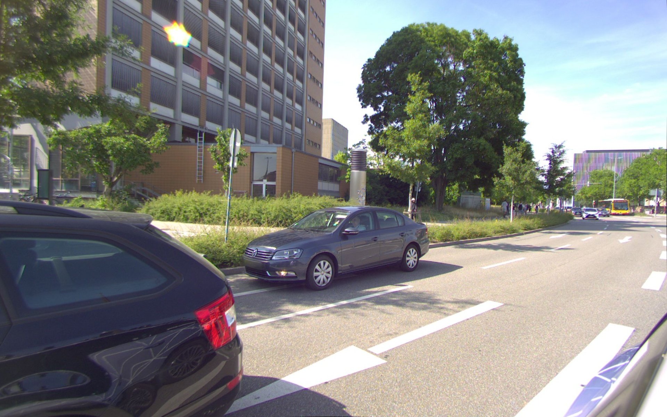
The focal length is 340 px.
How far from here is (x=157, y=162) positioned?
76.6 feet

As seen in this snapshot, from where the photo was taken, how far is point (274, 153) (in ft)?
86.5

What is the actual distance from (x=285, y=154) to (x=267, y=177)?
12.2 feet

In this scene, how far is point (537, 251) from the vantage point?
453 inches

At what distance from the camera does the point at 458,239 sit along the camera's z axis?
1428cm

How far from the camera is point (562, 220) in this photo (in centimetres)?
2806

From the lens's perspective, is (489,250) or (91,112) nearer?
(91,112)

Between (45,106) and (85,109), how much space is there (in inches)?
22.1

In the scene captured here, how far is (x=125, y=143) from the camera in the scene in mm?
21787

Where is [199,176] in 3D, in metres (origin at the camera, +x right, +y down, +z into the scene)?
(-9.92, -2.04, 26.40)

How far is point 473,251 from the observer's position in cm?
1138

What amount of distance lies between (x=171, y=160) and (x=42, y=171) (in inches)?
310

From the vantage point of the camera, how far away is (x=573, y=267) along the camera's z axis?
865 cm

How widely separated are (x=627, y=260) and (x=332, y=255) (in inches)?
367

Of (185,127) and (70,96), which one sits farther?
(185,127)

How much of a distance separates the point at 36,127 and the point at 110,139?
34.3ft

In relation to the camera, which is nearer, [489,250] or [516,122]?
[489,250]

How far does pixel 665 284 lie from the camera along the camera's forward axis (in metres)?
6.81

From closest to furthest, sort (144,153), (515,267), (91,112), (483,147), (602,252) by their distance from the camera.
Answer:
(91,112), (515,267), (602,252), (144,153), (483,147)

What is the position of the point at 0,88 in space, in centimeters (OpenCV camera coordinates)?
(-516, -176, 542)

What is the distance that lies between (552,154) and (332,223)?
2921 centimetres

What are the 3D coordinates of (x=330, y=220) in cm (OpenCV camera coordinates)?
(4, 37, 828)

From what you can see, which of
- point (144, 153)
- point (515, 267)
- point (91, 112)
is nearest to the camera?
point (91, 112)
